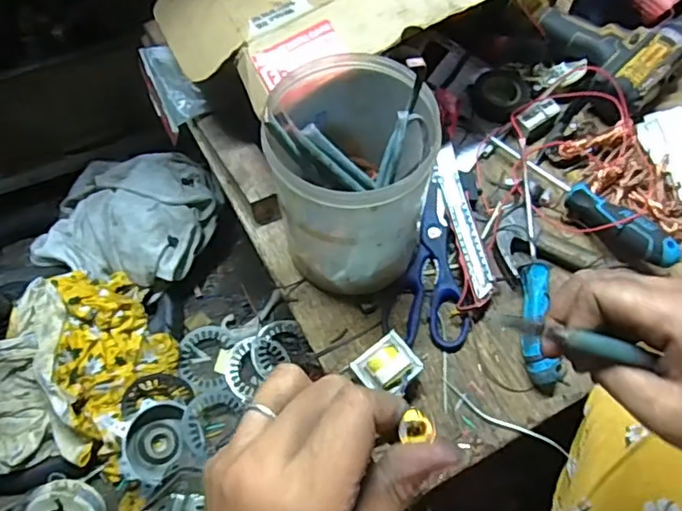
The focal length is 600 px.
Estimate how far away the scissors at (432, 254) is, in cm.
58.7
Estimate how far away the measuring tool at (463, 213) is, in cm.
58.8
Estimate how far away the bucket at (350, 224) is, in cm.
51.7
